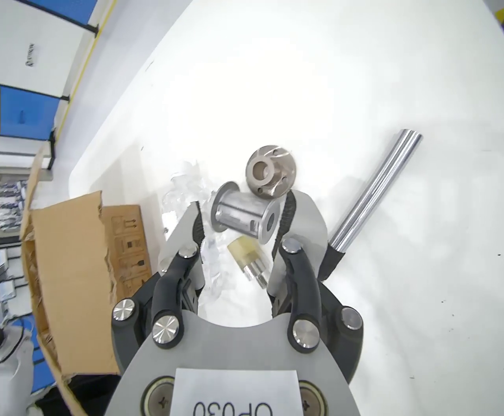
- How long is the rod located at (374, 193), measured along its longest visible side?
- about 10.9 centimeters
- Width across the rod located at (374, 193), please.
- about 1.5 centimeters
- The round hub located at (271, 171) — how wide is it in reality?
- about 5.0 centimeters
- How far away from the viewer does the rod located at (374, 193) sit?
- about 14.5 centimeters
- If you measured from the camera, would the brass fitting located at (250, 260) or the flanged metal spool located at (240, 217) be closer?
- the flanged metal spool
